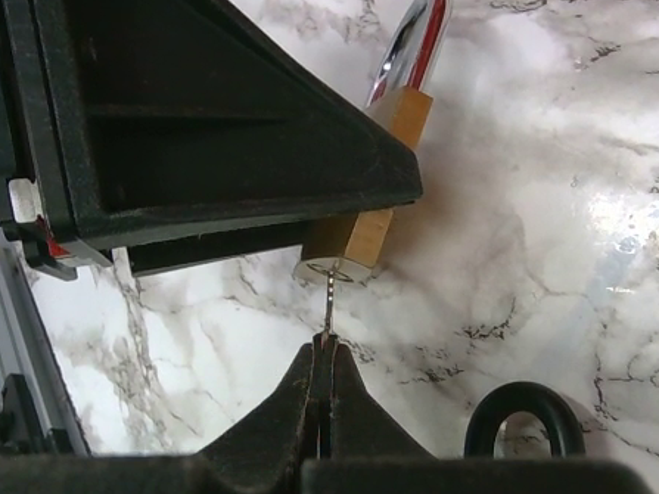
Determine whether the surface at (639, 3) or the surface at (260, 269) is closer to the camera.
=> surface at (639, 3)
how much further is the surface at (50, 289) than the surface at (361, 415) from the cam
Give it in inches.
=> 14.0
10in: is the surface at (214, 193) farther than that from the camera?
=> nope
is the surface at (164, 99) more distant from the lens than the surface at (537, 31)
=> nope
